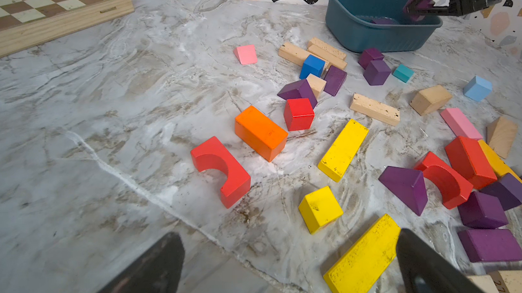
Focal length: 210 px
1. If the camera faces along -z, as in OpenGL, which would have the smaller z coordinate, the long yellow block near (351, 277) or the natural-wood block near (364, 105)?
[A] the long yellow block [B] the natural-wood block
[B] the natural-wood block
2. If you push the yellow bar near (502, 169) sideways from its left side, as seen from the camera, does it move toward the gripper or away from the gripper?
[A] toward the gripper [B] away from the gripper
[B] away from the gripper
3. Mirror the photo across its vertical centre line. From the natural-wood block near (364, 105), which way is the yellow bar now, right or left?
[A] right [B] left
[B] left
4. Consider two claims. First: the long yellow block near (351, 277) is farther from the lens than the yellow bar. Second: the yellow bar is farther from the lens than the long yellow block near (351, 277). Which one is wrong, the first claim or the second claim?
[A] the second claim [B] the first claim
[B] the first claim
